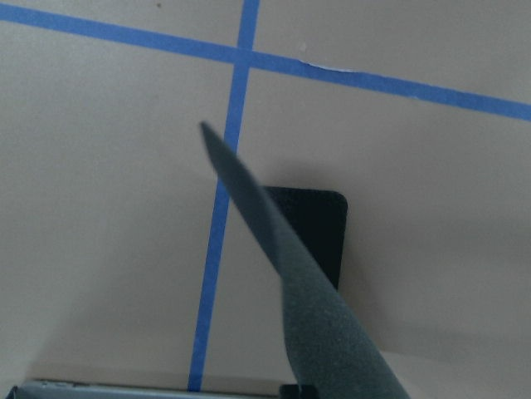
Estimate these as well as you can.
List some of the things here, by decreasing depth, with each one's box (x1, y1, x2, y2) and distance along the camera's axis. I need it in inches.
1. blue tape: [188, 0, 259, 392], 9.7 in
2. blue tape: [0, 0, 531, 121], 9.5 in

